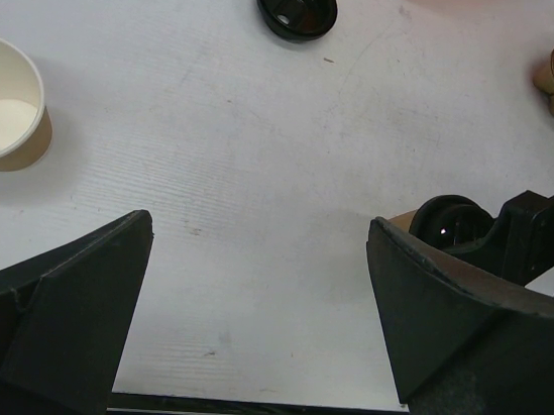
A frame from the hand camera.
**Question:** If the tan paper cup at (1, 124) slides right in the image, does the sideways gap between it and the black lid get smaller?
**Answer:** Yes

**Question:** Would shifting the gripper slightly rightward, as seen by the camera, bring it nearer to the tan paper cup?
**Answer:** No

